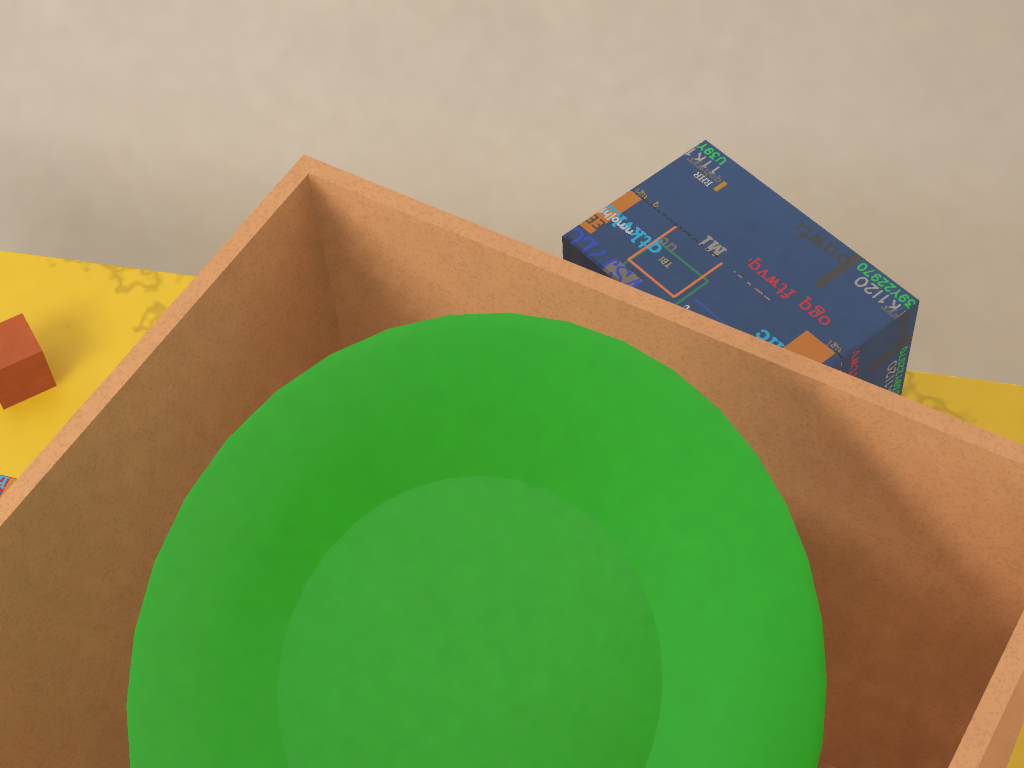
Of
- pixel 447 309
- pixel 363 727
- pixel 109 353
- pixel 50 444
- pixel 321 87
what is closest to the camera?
pixel 363 727

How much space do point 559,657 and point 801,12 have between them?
468 mm

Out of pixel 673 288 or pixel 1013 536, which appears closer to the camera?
pixel 1013 536

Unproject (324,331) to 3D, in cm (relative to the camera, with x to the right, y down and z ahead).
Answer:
(-6.3, -1.8, 62.1)

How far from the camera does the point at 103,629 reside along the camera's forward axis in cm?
56.6

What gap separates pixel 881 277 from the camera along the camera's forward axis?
59.2 centimetres

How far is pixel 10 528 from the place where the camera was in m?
0.500

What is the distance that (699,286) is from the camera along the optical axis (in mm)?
593

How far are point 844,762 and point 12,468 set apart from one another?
14.39 inches

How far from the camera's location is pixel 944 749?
62.2 centimetres

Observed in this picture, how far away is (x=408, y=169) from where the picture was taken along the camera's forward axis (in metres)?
1.013

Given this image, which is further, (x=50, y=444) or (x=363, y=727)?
(x=50, y=444)

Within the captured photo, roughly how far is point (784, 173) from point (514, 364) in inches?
20.06

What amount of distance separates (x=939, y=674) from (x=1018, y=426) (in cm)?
20.6

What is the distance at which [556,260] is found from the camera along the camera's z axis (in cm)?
54.2

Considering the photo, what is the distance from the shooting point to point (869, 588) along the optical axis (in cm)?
57.4

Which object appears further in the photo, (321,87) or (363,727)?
(321,87)

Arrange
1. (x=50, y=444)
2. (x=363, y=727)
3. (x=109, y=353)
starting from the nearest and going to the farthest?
(x=363, y=727) < (x=50, y=444) < (x=109, y=353)

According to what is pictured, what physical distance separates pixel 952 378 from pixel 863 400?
11.45 inches

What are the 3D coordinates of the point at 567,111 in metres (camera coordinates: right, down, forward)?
(0.029, -0.141, 0.952)

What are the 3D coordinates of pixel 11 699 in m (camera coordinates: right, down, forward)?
(-0.146, 0.092, 0.534)

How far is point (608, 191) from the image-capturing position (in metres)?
0.993

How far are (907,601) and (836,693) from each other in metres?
0.077
